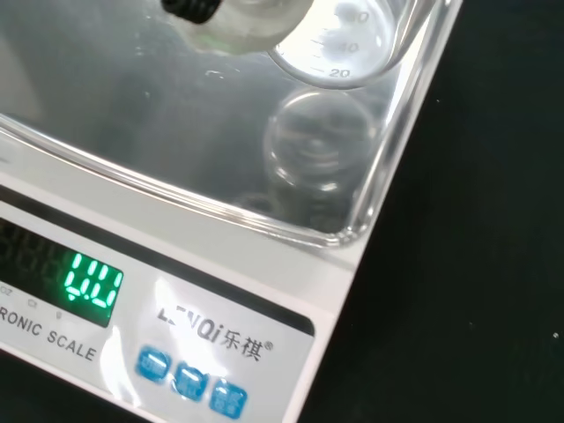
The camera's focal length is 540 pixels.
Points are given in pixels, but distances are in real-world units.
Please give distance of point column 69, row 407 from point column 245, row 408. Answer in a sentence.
The distance from point column 69, row 407 to point column 245, row 408 is 8.6 cm.
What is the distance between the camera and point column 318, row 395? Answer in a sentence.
Looking through the camera, point column 318, row 395 is about 24.2 cm away.
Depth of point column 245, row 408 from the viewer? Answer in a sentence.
Point column 245, row 408 appears at a camera distance of 20.9 cm.
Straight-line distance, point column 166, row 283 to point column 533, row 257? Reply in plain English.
Straight-line distance, point column 166, row 283 to point column 533, row 257: 17.3 cm.
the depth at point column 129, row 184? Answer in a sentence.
The range from the camera to point column 129, row 184 is 19.2 cm.
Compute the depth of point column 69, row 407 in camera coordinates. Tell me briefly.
Point column 69, row 407 is at a depth of 23.9 cm.
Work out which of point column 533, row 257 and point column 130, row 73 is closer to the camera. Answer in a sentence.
Between point column 130, row 73 and point column 533, row 257, the nearer to the camera turns out to be point column 130, row 73.
